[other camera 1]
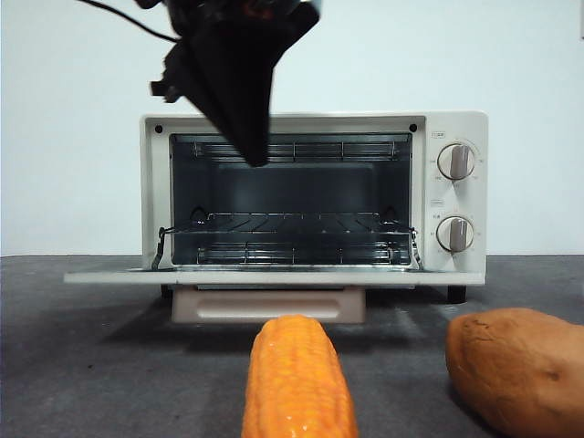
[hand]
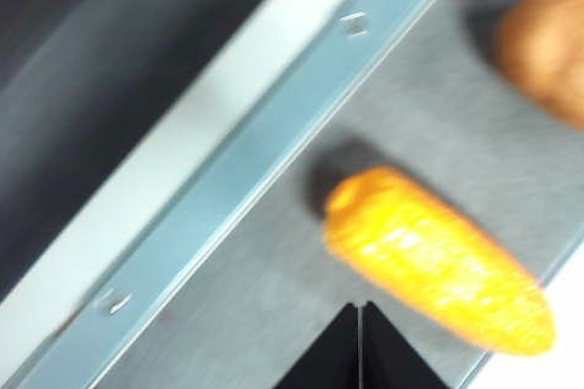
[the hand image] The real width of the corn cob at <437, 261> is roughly 4.4 centimeters.
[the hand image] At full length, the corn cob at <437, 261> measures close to 12.1 centimeters.
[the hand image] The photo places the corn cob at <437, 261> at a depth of 22.6 centimeters.
